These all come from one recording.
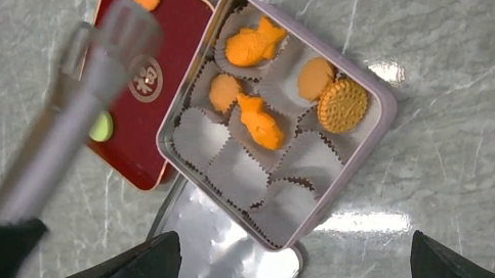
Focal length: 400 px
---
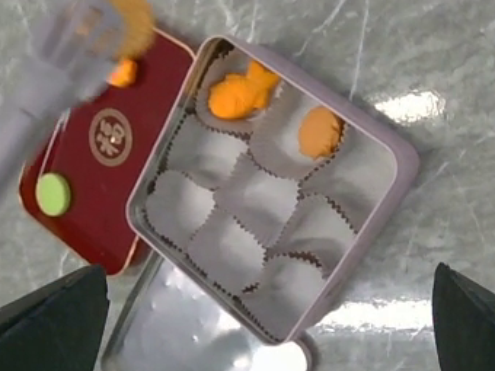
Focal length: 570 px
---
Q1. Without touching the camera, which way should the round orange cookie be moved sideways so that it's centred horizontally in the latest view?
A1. right

